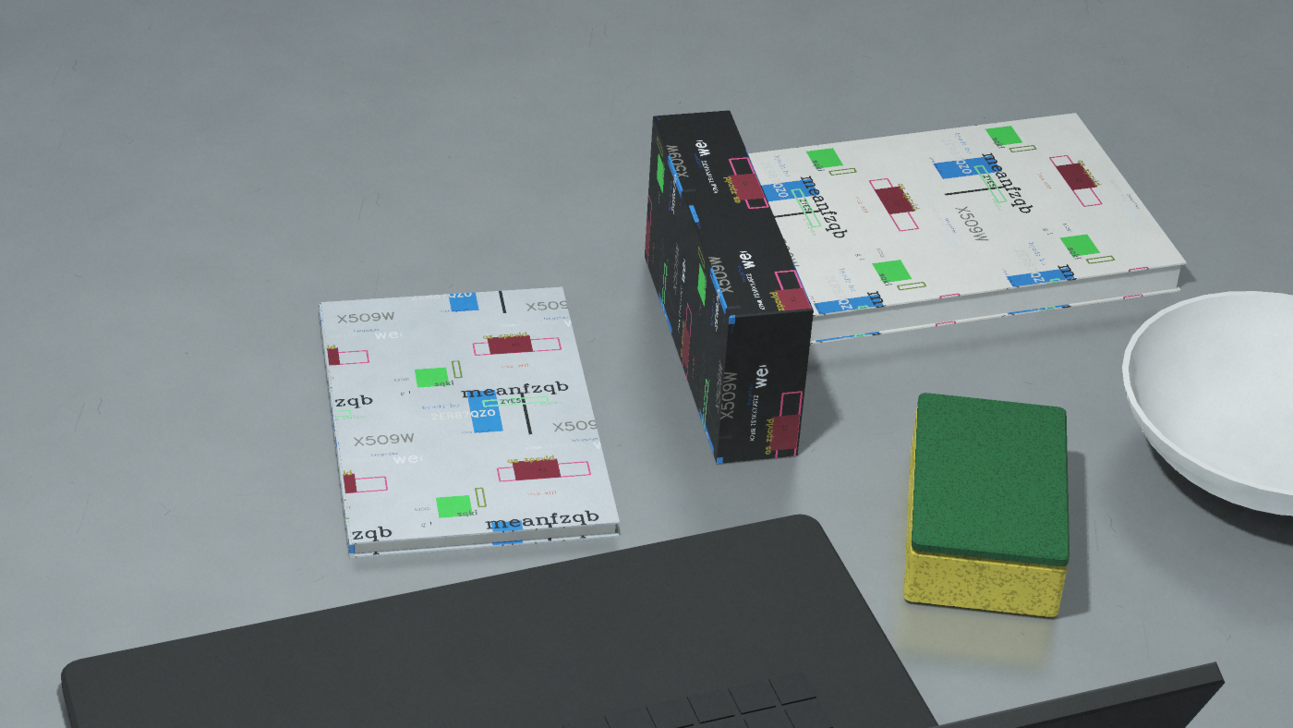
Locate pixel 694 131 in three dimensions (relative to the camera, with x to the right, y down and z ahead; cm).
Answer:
(2.4, -11.9, 137.3)

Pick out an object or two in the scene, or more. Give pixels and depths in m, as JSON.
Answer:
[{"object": "book", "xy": [463, 423], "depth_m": 1.310}]

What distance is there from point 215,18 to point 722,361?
0.488 metres

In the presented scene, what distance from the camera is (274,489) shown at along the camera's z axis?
128.0 cm

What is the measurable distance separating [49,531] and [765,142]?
1.609 feet

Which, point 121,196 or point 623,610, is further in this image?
point 121,196

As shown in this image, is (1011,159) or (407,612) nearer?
(407,612)

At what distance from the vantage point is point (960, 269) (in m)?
1.413

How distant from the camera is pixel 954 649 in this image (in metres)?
1.217

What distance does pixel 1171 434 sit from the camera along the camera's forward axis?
52.39 inches

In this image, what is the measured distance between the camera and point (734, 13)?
5.385 ft

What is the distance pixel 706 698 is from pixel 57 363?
39.5cm

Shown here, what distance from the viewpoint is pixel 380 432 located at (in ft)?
4.269

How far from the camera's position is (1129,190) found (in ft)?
4.850

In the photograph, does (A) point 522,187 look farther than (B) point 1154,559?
Yes

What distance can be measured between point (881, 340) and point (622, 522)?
0.654ft

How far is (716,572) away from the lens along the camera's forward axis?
123.2cm

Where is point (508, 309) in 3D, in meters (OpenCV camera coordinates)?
(-0.071, -0.028, 1.383)
